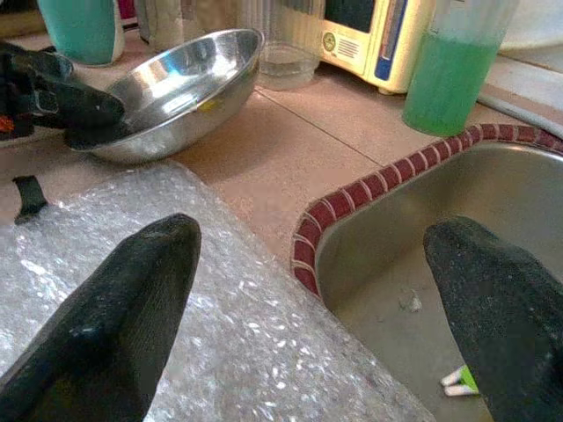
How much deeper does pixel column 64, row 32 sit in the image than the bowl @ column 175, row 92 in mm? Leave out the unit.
61

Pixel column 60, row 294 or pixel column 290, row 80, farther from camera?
pixel column 290, row 80

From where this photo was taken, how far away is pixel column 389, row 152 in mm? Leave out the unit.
303

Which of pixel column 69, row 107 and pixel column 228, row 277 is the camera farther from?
pixel column 69, row 107

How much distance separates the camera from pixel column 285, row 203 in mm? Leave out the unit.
241

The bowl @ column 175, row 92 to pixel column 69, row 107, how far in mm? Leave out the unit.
97

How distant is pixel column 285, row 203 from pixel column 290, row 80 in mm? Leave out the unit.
198

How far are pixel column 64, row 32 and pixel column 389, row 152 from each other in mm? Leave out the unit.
366

